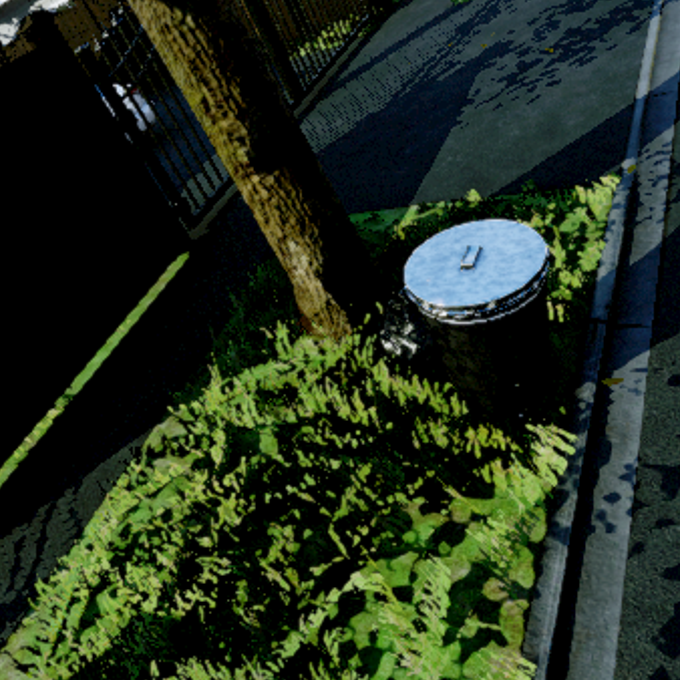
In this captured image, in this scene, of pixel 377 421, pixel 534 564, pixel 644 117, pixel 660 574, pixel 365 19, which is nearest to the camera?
pixel 660 574

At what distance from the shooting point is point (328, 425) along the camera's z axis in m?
4.02

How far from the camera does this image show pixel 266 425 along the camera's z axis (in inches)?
167

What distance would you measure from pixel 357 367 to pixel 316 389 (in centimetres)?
38

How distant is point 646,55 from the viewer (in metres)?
6.20

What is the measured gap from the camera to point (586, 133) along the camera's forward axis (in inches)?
218

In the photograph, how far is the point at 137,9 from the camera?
3.31 metres

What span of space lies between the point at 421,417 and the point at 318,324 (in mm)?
1113

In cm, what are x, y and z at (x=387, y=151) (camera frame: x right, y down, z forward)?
(45, -195, 666)

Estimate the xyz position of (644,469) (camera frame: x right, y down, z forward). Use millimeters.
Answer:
(1365, 583, 3188)

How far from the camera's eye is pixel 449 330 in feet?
10.4

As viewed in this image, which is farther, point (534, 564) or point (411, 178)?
point (411, 178)

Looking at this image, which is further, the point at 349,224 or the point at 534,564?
the point at 349,224

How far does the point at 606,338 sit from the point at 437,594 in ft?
5.83

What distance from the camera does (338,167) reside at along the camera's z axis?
22.4 feet

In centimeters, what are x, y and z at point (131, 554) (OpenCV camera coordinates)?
(-128, 129, 383)

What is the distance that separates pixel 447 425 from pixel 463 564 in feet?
2.58

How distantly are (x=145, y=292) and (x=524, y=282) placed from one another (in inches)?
169

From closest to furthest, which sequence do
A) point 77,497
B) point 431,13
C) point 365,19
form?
1. point 77,497
2. point 431,13
3. point 365,19

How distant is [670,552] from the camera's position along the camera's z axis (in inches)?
113

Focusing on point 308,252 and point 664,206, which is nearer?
point 308,252

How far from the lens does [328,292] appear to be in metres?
4.30

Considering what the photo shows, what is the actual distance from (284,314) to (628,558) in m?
2.89
